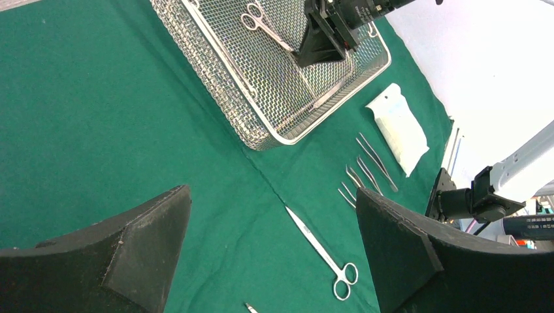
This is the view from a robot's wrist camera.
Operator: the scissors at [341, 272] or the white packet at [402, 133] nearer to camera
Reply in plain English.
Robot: Of the scissors at [341, 272] and the white packet at [402, 133], the one in front from the camera's view is the scissors.
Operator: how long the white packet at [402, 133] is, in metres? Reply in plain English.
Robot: In real life, the white packet at [402, 133] is about 0.153 m long.
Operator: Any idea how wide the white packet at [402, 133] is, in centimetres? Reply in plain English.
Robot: The width of the white packet at [402, 133] is 7.1 cm.
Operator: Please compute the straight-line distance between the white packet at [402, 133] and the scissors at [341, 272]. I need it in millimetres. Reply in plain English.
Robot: The scissors at [341, 272] lies at a distance from the white packet at [402, 133] of about 295 mm.
